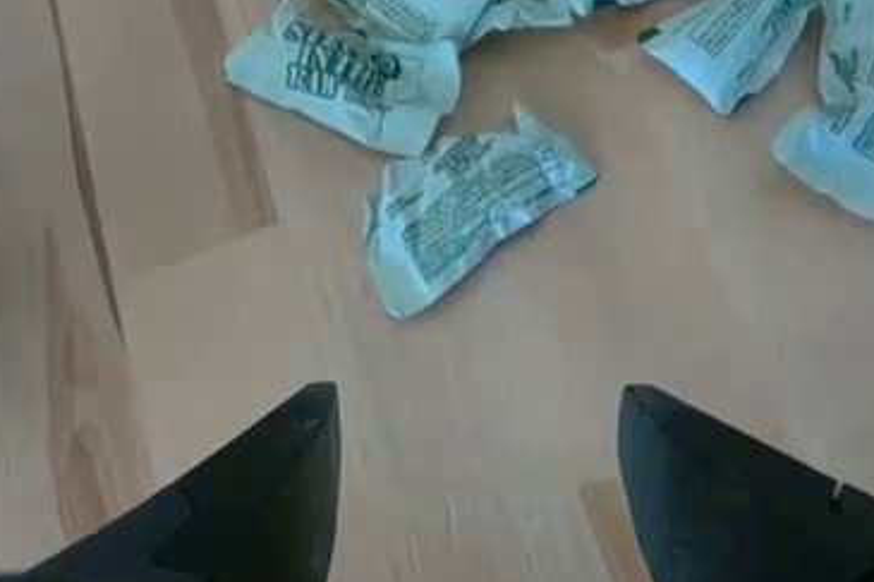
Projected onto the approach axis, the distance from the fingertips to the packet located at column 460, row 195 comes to 70 mm.
